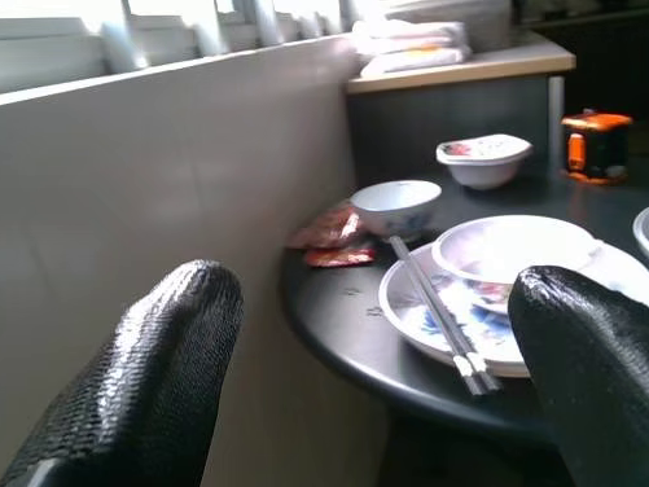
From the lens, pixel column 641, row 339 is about 6.9 cm away.
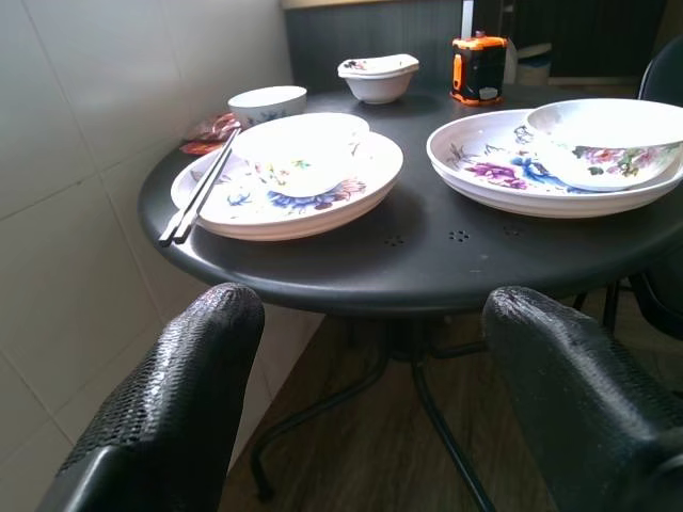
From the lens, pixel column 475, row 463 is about 89.0 cm away.
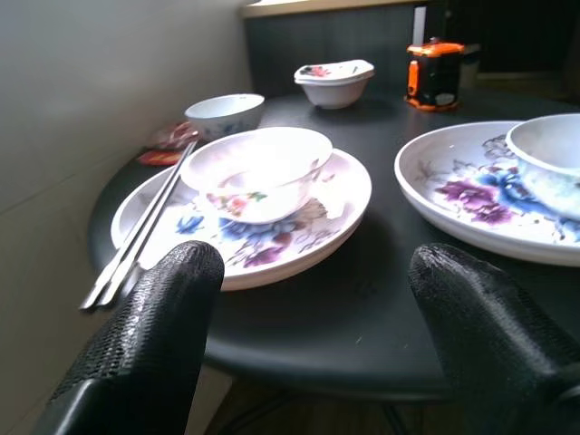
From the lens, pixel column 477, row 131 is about 38.6 cm away.
